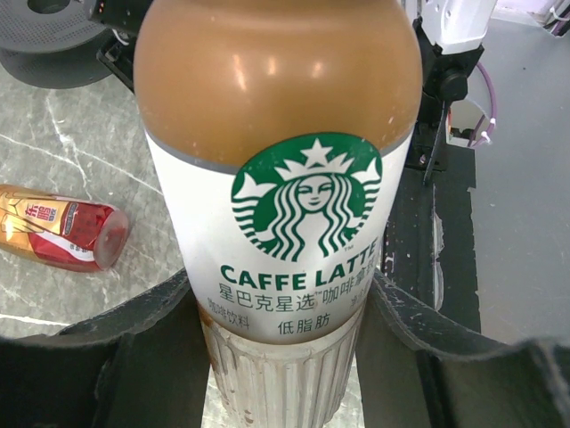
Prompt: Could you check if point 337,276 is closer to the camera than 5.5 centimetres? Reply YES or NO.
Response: NO.

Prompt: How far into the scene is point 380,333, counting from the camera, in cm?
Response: 9.4 centimetres.

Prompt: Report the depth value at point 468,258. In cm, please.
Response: 47.1 centimetres.

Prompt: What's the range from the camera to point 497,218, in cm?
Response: 49.9 centimetres.

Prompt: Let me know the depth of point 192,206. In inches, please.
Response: 2.8 inches.

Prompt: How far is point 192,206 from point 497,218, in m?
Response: 0.524 metres.

